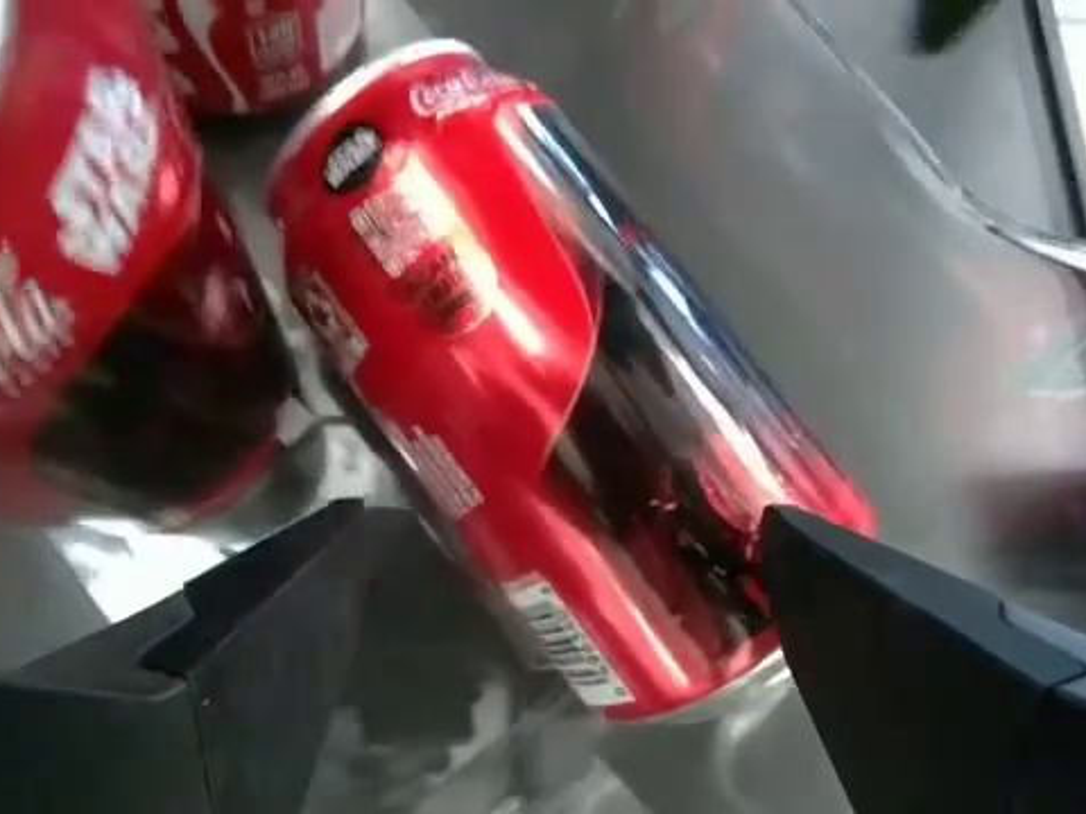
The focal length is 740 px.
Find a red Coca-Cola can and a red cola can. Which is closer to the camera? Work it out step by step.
Red Coca-Cola can: pixel (256, 53), depth ≈ 15.2 cm
Red cola can: pixel (598, 437), depth ≈ 11.3 cm
Comparison: 11.3 < 15.2
Closer to the camera: red cola can
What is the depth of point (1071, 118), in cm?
20.8
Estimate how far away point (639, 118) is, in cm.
18.5
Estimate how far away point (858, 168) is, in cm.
19.4
